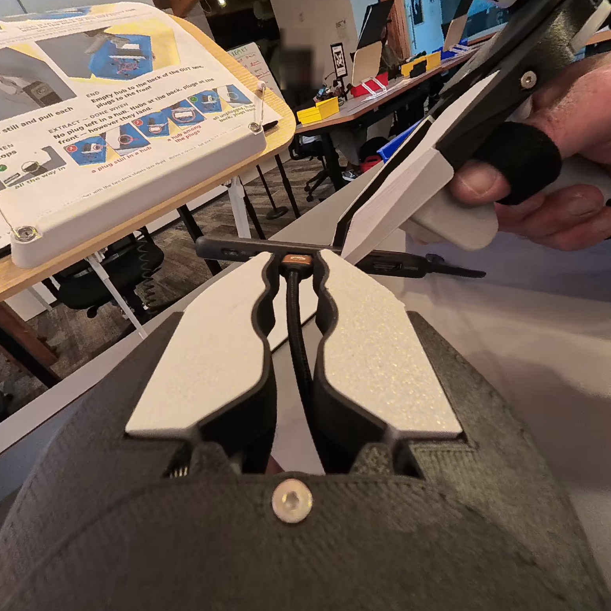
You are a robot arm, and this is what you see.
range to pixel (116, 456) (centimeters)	6.0
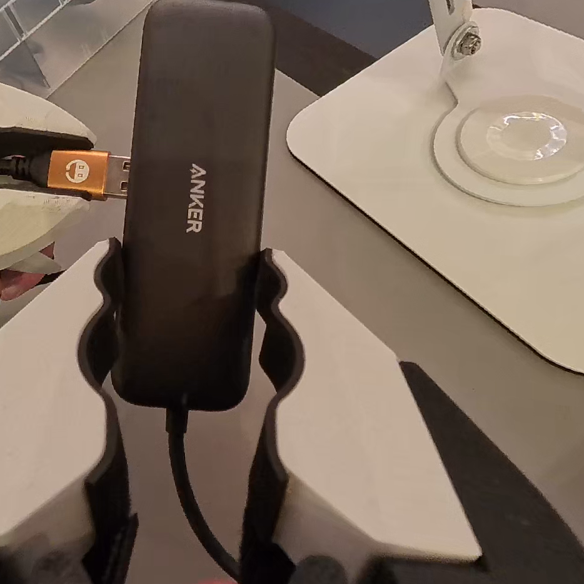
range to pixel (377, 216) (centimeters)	28.7
